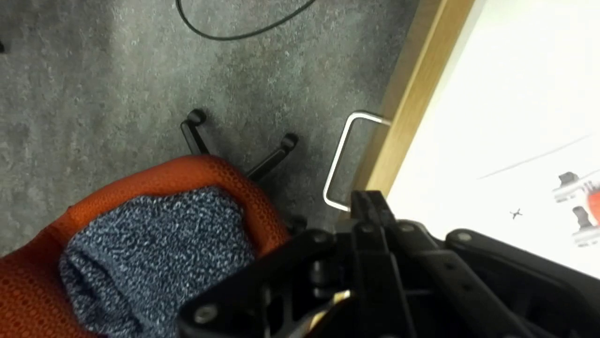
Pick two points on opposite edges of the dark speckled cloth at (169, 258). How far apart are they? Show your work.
Actual size: about 42.8 cm
Edge pixels: (74, 309), (241, 221)
Size in pixels = sqrt((241 - 74)^2 + (309 - 221)^2) = 189 px
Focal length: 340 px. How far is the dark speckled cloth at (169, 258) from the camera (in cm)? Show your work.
Distance from the camera = focal length * actual size / size in pixels = 340 * 42.8 / 189 = 77.0 cm
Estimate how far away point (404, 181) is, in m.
0.380
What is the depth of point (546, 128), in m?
0.327
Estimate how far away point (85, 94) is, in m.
1.364
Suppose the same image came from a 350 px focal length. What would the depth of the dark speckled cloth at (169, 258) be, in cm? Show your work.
Distance from the camera = focal length * actual size / size in pixels = 350 * 42.8 / 189 = 79.3 cm
